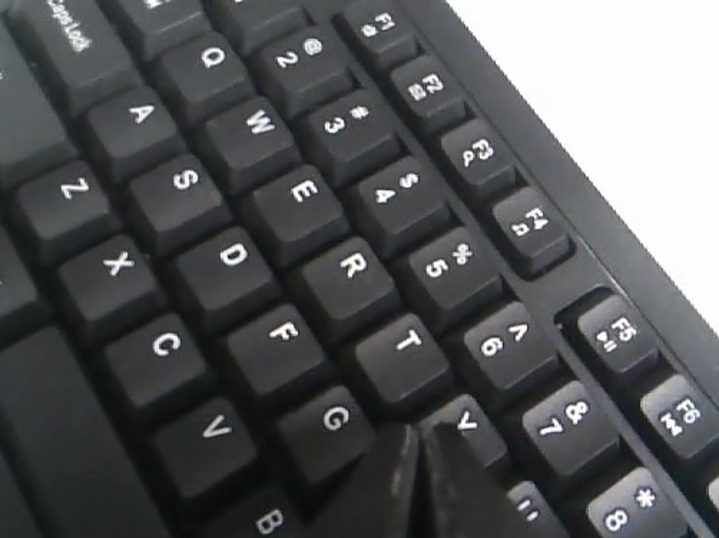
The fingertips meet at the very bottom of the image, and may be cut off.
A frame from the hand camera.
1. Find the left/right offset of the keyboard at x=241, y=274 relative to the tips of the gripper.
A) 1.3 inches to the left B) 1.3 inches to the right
A) 1.3 inches to the left
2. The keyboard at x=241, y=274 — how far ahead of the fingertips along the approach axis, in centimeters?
3.0 centimeters
